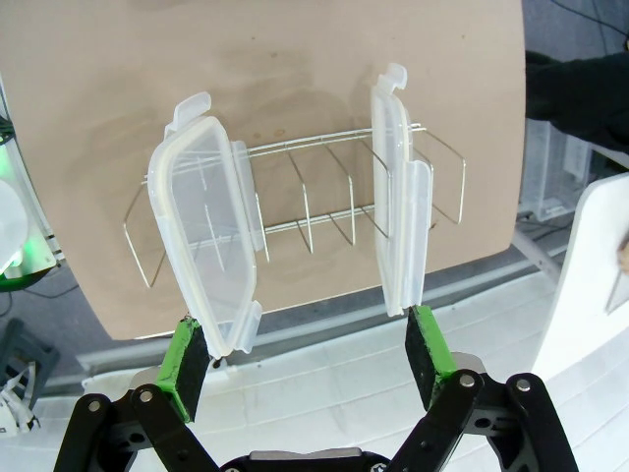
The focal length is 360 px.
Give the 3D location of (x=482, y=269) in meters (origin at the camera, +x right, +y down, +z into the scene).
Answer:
(0.890, 0.152, 1.801)

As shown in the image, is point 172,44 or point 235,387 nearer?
point 172,44

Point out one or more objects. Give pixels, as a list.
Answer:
- wire rack [315, 187]

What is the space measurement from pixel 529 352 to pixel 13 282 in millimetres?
1866

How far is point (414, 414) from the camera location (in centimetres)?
129.1

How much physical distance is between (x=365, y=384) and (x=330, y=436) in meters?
0.288

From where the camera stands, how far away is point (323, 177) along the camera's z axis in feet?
1.245

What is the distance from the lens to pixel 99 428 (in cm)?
7.5

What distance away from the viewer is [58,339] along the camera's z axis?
1.470 metres

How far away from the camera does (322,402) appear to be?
141.6 centimetres

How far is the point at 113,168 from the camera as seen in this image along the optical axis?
33.0cm

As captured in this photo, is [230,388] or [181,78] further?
[230,388]

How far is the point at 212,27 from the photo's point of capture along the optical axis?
0.944ft

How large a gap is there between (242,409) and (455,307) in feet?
3.890

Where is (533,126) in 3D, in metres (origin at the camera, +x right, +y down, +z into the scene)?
(1.013, -0.545, 1.411)

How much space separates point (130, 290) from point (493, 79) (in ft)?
1.673

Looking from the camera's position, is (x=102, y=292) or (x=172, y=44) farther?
(x=102, y=292)

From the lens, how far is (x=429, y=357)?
0.103 meters
